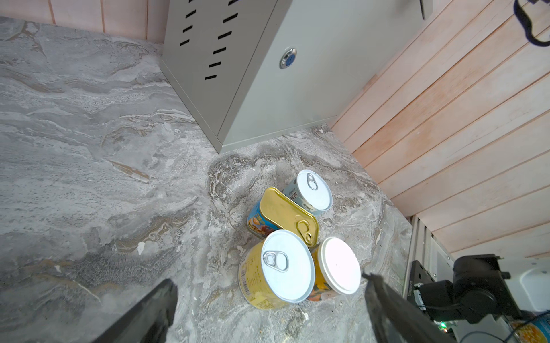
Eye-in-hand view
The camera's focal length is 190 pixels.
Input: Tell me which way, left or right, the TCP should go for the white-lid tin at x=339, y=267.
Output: right
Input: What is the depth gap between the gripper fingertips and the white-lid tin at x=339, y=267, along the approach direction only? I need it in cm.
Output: 11 cm
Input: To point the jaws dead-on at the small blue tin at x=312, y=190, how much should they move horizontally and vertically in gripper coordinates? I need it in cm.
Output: 8 cm to the right, 8 cm down
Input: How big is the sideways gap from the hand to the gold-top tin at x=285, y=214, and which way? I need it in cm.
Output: 3 cm to the right
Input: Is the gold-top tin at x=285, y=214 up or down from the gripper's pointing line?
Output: down
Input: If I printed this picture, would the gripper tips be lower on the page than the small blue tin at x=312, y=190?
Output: yes
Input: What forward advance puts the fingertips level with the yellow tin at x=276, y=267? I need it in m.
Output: 0.09 m
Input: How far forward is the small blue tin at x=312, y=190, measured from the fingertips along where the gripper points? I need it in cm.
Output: 22 cm
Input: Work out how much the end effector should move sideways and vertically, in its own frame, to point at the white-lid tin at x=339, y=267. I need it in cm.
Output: 9 cm to the right, 12 cm down
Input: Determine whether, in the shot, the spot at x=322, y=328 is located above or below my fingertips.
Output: below
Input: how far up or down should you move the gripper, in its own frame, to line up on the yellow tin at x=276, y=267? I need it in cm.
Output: 9 cm down
